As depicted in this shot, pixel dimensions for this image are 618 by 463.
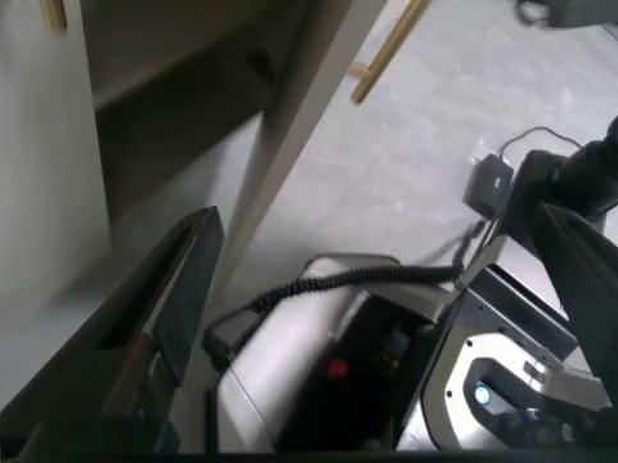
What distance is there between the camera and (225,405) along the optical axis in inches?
19.96

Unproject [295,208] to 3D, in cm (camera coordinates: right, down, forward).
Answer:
(-2.7, -4.6, 87.3)

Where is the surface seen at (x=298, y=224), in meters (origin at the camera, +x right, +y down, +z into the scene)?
(-0.022, -0.014, 0.862)

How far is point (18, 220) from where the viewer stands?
38.1cm

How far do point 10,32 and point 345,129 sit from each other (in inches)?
33.09

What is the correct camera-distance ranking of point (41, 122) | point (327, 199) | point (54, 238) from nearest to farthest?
point (41, 122), point (54, 238), point (327, 199)

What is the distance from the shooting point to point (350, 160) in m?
0.997

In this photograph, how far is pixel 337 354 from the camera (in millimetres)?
605

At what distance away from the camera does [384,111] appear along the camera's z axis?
1.116 metres

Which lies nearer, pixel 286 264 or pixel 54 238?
pixel 54 238

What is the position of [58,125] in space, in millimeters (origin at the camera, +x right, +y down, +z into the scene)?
(-188, -80, 331)

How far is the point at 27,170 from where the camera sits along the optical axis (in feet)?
1.110

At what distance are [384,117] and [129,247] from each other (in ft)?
2.331

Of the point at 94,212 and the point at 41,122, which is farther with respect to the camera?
the point at 94,212

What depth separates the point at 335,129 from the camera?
101.1 centimetres

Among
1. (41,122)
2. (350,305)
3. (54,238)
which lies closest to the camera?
(41,122)

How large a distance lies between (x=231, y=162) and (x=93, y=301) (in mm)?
359

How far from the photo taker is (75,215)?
471mm

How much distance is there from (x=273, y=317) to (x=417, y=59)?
1011 mm

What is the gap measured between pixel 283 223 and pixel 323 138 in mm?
258

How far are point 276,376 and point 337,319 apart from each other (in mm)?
130

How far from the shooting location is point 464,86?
1.314 meters
